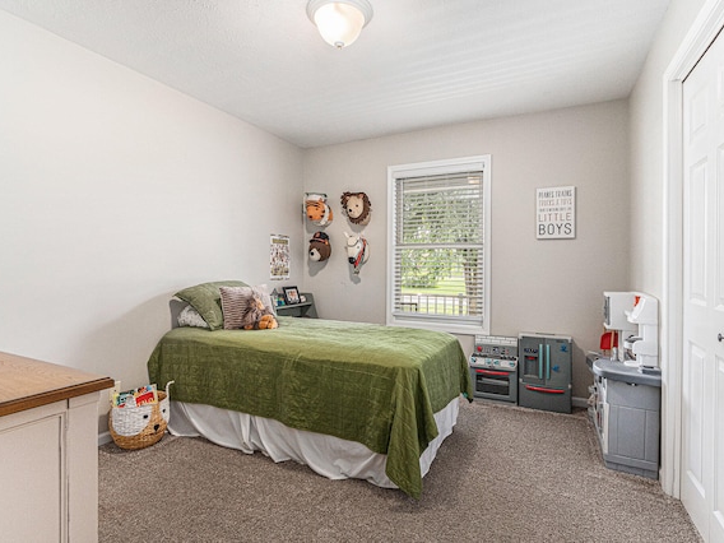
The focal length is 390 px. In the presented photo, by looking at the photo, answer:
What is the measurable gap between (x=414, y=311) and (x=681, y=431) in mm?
2552

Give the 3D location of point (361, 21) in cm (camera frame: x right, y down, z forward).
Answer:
(0, -137, 211)

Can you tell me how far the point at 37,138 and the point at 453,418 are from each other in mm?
3276

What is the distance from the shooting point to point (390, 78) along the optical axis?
299cm

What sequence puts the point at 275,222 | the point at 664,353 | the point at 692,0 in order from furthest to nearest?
the point at 275,222
the point at 664,353
the point at 692,0

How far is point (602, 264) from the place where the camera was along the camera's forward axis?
3.39 meters

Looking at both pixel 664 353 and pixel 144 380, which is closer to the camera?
pixel 664 353

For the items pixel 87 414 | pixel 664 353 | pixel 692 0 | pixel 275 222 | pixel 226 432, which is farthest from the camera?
pixel 275 222

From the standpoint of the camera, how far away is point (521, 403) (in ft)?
11.3

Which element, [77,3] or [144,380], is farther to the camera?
[144,380]

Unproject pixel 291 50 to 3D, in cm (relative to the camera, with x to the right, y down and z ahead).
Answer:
(-47, -149, 262)

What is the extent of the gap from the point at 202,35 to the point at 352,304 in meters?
2.96

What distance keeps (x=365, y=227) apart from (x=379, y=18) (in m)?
2.44

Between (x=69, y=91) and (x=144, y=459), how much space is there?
244 cm

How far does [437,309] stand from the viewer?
13.7 ft

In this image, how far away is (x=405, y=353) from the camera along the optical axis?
7.35ft

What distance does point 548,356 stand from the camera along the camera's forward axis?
335cm

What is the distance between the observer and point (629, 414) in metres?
2.27

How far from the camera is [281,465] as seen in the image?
244 centimetres

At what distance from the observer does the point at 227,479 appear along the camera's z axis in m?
2.28

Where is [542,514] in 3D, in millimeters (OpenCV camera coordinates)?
(911, 1224, 1926)

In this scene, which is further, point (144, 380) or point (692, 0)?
point (144, 380)

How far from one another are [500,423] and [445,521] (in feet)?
4.59
